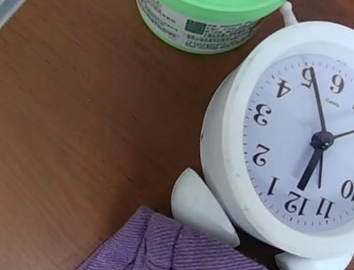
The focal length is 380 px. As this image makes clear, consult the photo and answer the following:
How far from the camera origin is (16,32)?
0.158 meters

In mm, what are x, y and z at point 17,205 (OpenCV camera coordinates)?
(-68, 31, 149)

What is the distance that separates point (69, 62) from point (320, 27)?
4.18 inches

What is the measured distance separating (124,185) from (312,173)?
0.075m

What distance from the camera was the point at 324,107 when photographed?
0.134 m

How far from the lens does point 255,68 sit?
122 mm

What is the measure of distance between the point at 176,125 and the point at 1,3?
144 mm

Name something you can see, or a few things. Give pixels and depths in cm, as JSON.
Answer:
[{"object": "white alarm clock", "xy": [315, 148], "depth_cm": 13.2}]

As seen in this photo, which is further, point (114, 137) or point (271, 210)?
point (114, 137)

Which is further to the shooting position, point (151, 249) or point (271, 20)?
point (271, 20)

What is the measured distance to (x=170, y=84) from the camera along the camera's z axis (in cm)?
16.1

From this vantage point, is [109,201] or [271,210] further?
[109,201]

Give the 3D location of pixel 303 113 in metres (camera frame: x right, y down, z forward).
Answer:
(0.047, -0.007, 0.133)

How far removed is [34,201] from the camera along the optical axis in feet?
0.493

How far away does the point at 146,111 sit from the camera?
0.158m

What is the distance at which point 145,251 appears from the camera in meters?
0.145

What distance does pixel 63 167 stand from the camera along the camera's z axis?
0.153m

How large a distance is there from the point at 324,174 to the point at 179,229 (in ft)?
0.195
